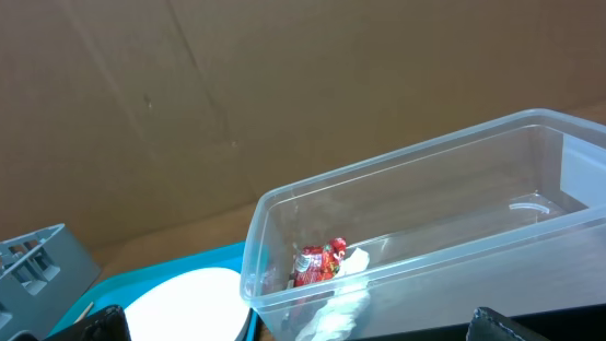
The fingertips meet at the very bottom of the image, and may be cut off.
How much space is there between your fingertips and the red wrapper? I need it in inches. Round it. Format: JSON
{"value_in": 12}
